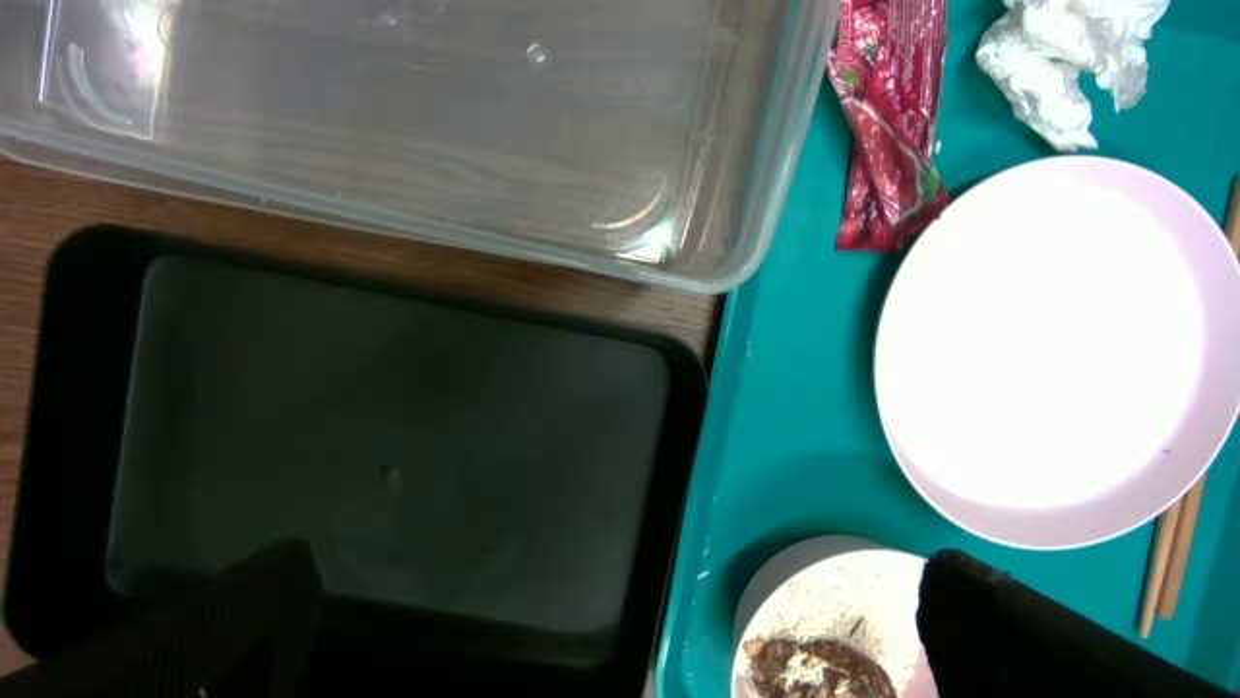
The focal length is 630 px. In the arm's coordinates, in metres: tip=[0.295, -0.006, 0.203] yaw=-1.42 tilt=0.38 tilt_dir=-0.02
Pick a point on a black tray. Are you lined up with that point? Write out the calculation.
Black tray: at (454, 437)
Where the gripper would land: (588, 386)
Gap right in the image ≈ -0.066 m
Gap up in the image ≈ -0.025 m
Image right, in the arm's axes = (cos(yaw), sin(yaw)) = (cos(-1.42), sin(-1.42)) = (0.150, -0.989)
Image up, in the arm's axes = (-sin(yaw), cos(yaw)) = (0.989, 0.150)
Move = gap right × image right + gap up × image up = -0.066 × (0.150, -0.989) + (-0.025) × (0.989, 0.150) = (-0.035, 0.062) m
New position = tip + move = (0.295, -0.006) + (-0.035, 0.062) = (0.260, 0.056) m
Length of the move = √((-0.035)² + 0.062²) = 0.071 m
Lined up (within 0.02 m)? 0.071 ≥ 0.02, so no
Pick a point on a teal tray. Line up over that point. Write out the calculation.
Teal tray: at (799, 477)
Where the gripper would land: (588, 386)
Gap right in the image ≈ 0.104 m
Gap up in the image ≈ -0.046 m
Image right, in the arm's axes = (cos(yaw), sin(yaw)) = (cos(-1.42), sin(-1.42)) = (0.150, -0.989)
Image up, in the arm's axes = (-sin(yaw), cos(yaw)) = (0.989, 0.150)
Move = gap right × image right + gap up × image up = 0.104 × (0.150, -0.989) + (-0.046) × (0.989, 0.150) = (-0.030, -0.110) m
New position = tip + move = (0.295, -0.006) + (-0.030, -0.110) = (0.265, -0.116) m
Length of the move = √((-0.030)² + (-0.110)²) = 0.114 m
Lined up already (within 0.02 m)? 0.114 ≥ 0.02, so no
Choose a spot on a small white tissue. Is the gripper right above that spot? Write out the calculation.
Small white tissue: at (1056, 37)
Where the gripper would land: (588, 386)
Gap right in the image ≈ 0.199 m
Gap up in the image ≈ 0.156 m
Image right, in the arm's axes = (cos(yaw), sin(yaw)) = (cos(-1.42), sin(-1.42)) = (0.150, -0.989)
Image up, in the arm's axes = (-sin(yaw), cos(yaw)) = (0.989, 0.150)
Move = gap right × image right + gap up × image up = 0.199 × (0.150, -0.989) + 0.156 × (0.989, 0.150) = (0.184, -0.173) m
New position = tip + move = (0.295, -0.006) + (0.184, -0.173) = (0.479, -0.179) m
Length of the move = √(0.184² + (-0.173)²) = 0.253 m
Lined up (within 0.02 m)? 0.253 ≥ 0.02, so no
